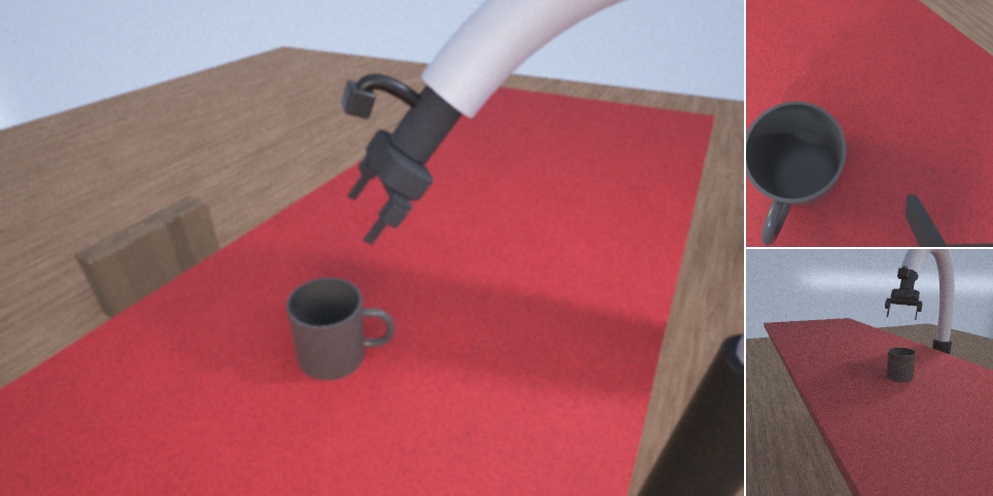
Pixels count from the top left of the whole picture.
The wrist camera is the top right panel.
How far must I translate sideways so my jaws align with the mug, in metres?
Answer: 0.031 to the left
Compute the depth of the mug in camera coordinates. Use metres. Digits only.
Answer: 0.280
